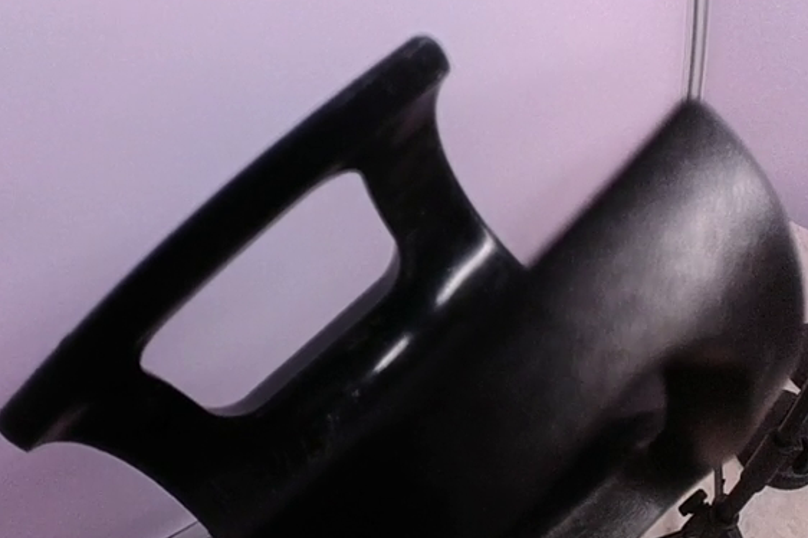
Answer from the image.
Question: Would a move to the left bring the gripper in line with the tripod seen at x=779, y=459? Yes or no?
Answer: no

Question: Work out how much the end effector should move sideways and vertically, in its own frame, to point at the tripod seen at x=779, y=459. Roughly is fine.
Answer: right 22cm, down 9cm

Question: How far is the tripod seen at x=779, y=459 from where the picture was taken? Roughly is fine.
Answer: 19cm

